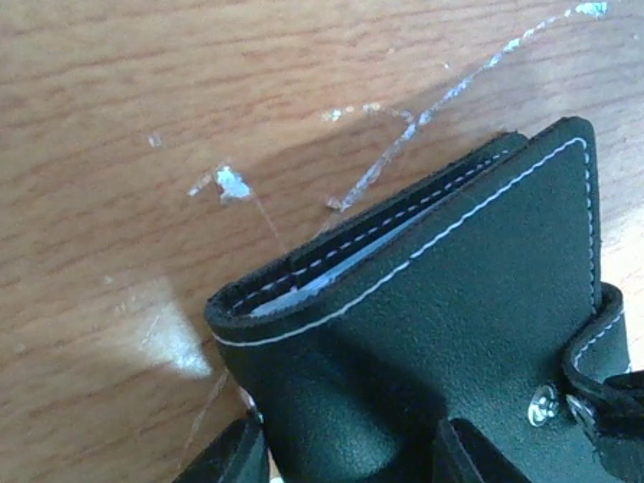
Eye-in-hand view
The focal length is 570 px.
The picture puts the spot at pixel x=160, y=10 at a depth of 0.076 metres.
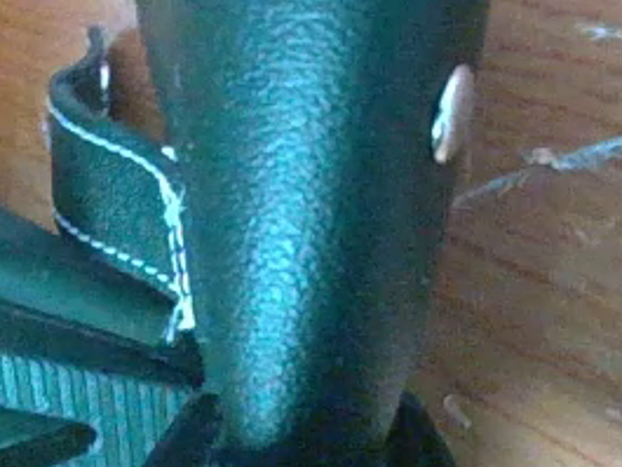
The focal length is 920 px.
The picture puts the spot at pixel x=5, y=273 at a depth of 0.135 metres.
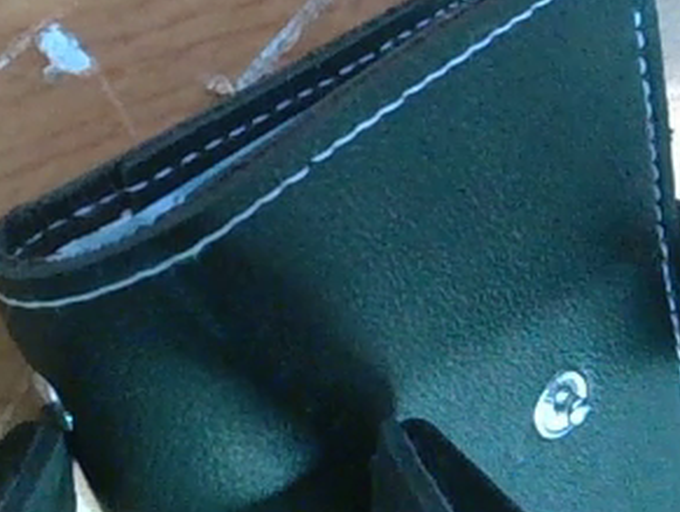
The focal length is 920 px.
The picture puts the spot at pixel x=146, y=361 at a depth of 0.078 metres.
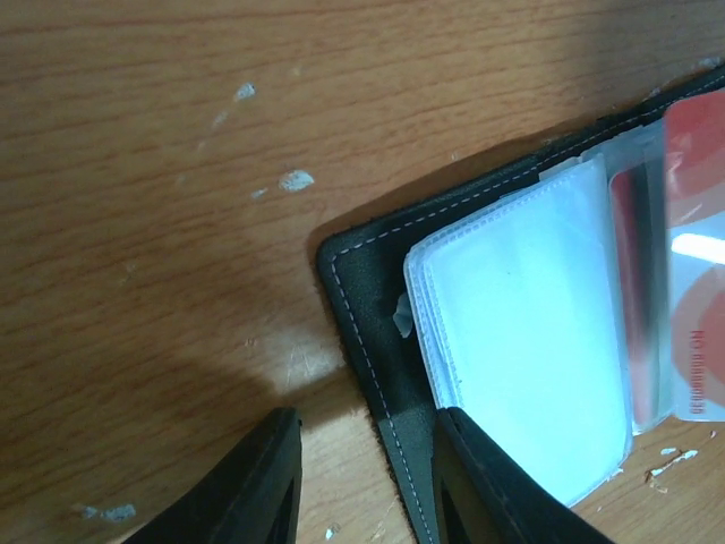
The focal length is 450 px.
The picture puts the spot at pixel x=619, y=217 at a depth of 0.114 metres.
